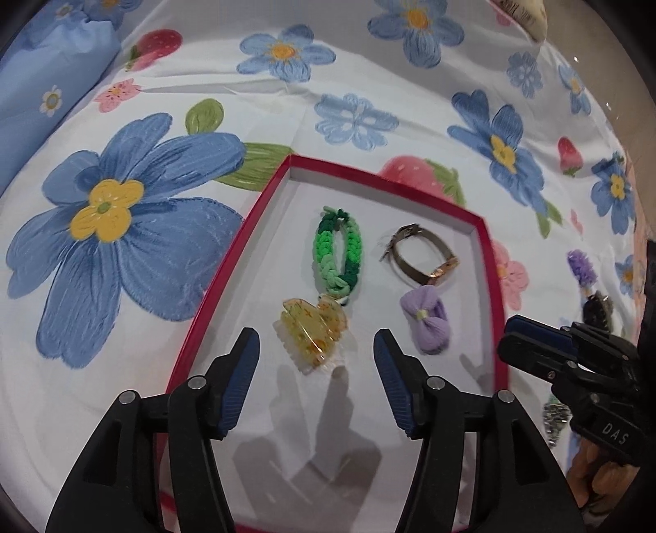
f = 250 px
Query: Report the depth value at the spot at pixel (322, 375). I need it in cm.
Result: About 15.0 centimeters.
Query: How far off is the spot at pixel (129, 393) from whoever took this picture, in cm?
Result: Somewhere near 6.3 centimeters.
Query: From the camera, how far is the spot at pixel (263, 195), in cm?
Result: Maybe 19.0 centimeters.
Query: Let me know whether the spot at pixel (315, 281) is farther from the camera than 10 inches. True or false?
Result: false
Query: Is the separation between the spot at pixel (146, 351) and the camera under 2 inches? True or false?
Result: false
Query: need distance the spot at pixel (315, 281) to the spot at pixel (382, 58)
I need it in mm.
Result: 378 millimeters or so.
